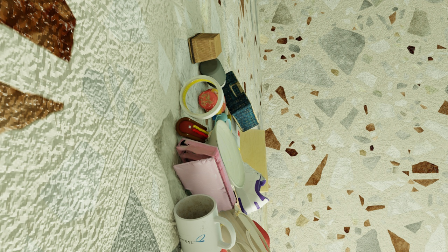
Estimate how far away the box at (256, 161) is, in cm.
129.7
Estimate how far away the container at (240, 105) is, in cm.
107.6
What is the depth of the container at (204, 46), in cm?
82.2
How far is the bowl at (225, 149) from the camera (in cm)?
80.0
